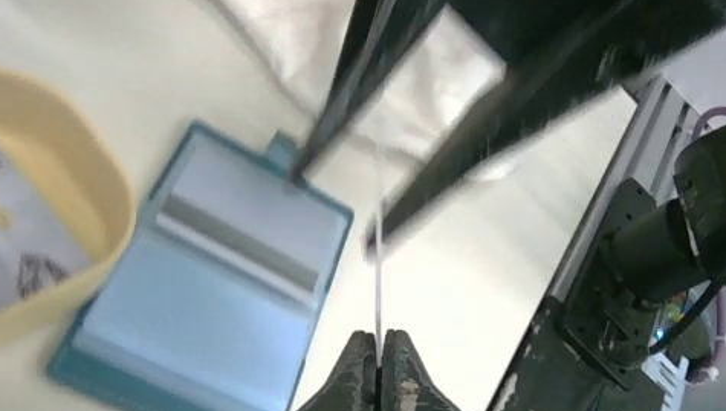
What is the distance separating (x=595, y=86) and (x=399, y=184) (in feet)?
0.89

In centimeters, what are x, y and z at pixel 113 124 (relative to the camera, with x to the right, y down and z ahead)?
(-12.5, -4.0, 34.2)

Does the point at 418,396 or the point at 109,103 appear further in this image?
the point at 109,103

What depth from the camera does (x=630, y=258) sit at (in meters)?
0.46

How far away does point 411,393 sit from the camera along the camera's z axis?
102mm

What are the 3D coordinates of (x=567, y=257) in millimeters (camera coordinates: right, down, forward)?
(150, 38, 475)

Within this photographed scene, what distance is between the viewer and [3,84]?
28.6 centimetres

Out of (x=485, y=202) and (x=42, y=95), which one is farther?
(x=485, y=202)

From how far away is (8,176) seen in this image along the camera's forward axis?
0.29 metres

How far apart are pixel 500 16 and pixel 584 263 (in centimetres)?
33.0

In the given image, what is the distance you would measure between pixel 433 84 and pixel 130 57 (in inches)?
7.01

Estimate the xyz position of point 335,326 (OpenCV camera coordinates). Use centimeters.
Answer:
(-1.4, 6.4, 34.5)

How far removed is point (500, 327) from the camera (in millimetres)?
405

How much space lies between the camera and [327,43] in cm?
41.2

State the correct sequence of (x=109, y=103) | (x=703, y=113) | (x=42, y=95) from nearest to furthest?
(x=42, y=95) < (x=109, y=103) < (x=703, y=113)

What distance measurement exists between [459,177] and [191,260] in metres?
0.18

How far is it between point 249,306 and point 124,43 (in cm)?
16.5

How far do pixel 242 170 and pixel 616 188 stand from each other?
1.092 feet

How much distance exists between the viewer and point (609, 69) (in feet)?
0.50

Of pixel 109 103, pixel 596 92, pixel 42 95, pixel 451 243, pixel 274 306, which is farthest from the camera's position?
pixel 451 243

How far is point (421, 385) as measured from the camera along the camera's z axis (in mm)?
106

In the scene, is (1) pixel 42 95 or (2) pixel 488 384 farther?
(2) pixel 488 384

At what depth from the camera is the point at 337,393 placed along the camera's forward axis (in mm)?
103
